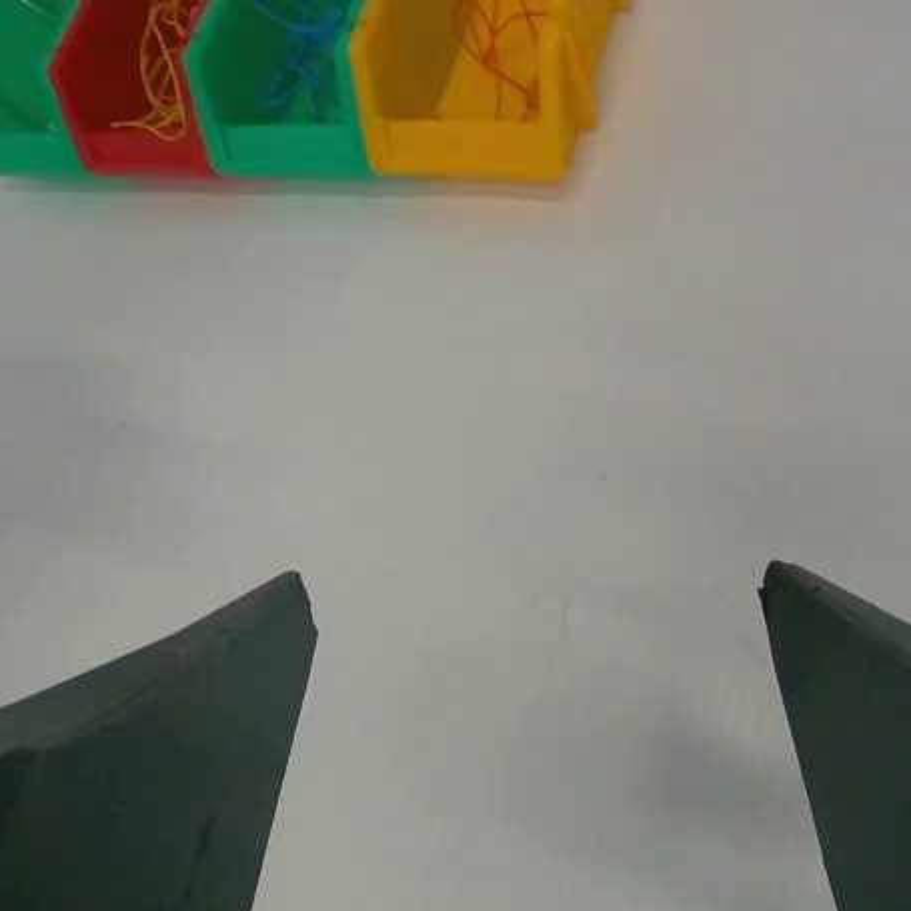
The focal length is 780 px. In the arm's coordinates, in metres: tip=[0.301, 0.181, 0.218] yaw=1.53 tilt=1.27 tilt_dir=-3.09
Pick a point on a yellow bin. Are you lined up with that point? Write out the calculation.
Yellow bin: pixel (473, 89)
Going straight down, the gripper lands at: (691, 699)
Error right in the image ≈ -0.105 m
Error up in the image ≈ 0.370 m
Image right, in the arm's axes = (cos(yaw), sin(yaw)) = (cos(1.53), sin(1.53)) = (0.041, 0.999)
Image up, in the arm's axes = (-sin(yaw), cos(yaw)) = (-0.999, 0.041)
Move = error right * image right + error up * image up = -0.105 * (0.041, 0.999) + 0.370 * (-0.999, 0.041) = (-0.374, -0.090) m
New position = tip + move = (0.301, 0.181) + (-0.374, -0.090) = (-0.073, 0.091) m
Length of the move = sqrt((-0.374)^2 + (-0.090)^2) = 0.385 m
Lined up (within 0.02 m)? 0.385 >= 0.02, so no
